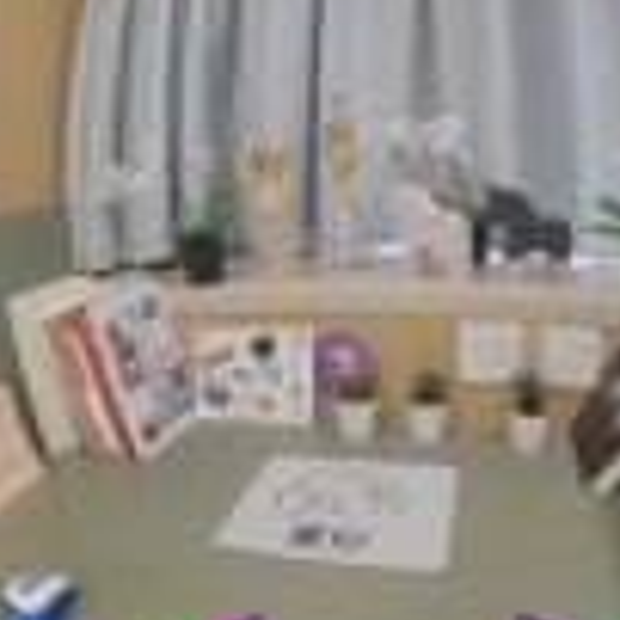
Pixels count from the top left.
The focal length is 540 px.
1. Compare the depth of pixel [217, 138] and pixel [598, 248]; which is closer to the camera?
Pixel [598, 248]
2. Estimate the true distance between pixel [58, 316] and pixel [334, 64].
73.8 centimeters
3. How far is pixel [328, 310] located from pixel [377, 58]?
62.4 centimeters
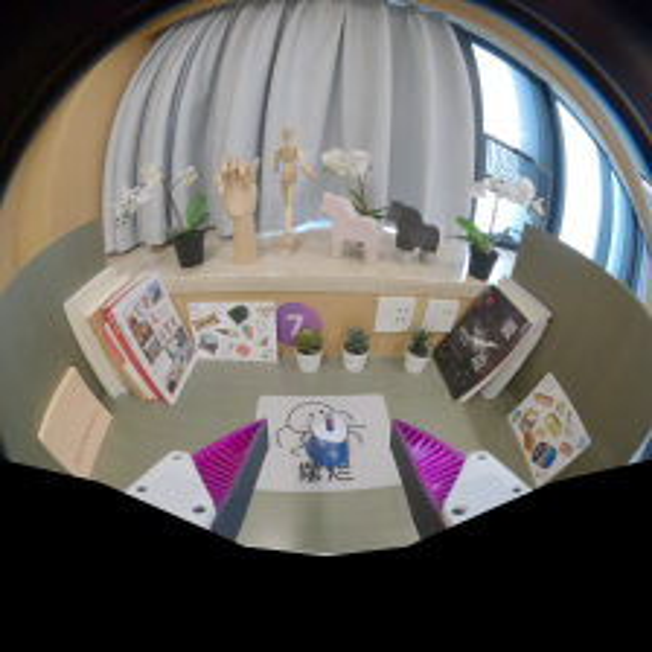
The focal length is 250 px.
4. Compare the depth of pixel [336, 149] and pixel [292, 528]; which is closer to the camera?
Pixel [292, 528]
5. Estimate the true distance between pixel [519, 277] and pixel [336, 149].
54.5 centimeters
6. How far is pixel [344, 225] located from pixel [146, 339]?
48.2 centimeters
